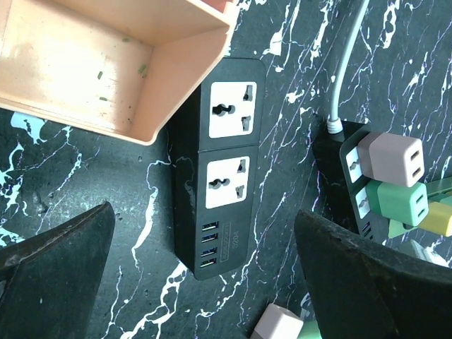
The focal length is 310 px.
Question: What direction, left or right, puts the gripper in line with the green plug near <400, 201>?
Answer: The side of the gripper that the green plug near <400, 201> is on is the right.

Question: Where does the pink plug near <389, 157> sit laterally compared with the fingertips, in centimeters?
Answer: The arm's lateral step to align the jaws with the pink plug near <389, 157> is 16.0 cm right.

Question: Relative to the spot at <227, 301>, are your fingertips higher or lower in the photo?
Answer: In the photo, the fingertips appear higher than the spot at <227, 301>.

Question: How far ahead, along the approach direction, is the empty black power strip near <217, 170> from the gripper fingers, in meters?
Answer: The gripper's remaining advance to be level with the empty black power strip near <217, 170> is 0.048 m.

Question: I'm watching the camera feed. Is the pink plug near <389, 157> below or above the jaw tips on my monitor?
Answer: In the image, the pink plug near <389, 157> is above the jaw tips.

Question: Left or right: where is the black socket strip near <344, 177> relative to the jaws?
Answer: To line up with the black socket strip near <344, 177>, the gripper must shift right.

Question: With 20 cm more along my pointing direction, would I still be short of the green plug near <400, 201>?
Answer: Nope

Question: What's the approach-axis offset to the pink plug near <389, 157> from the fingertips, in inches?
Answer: In the gripper's forward direction, the gap from the tips to the pink plug near <389, 157> measures 3.7 in.

